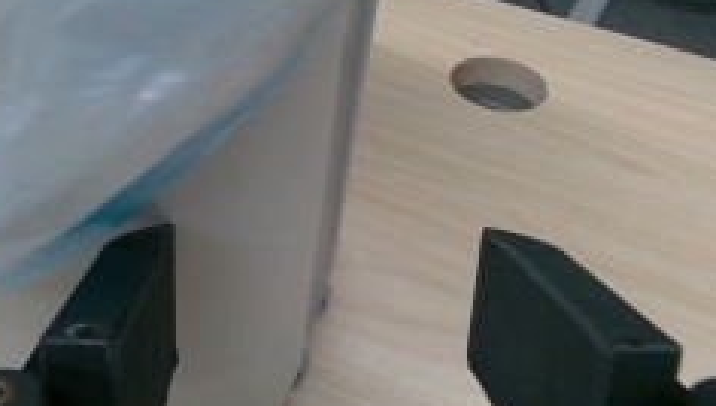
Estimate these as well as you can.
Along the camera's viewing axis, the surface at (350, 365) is 23.0 centimeters out.
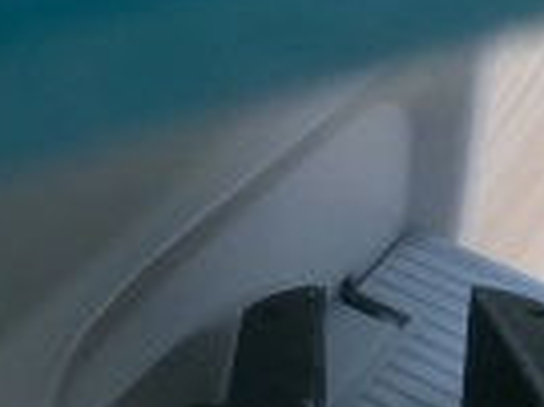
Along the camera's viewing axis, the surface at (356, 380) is 10.9 centimeters out.
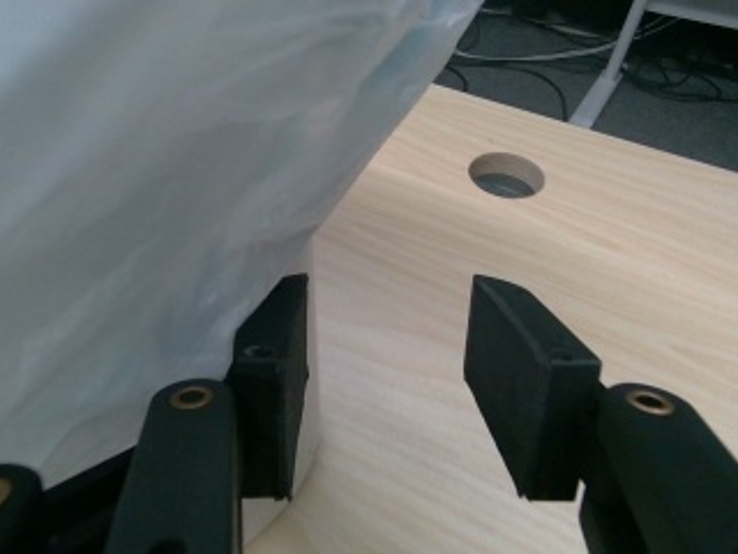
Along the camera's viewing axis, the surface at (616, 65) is 170.6 centimeters out.
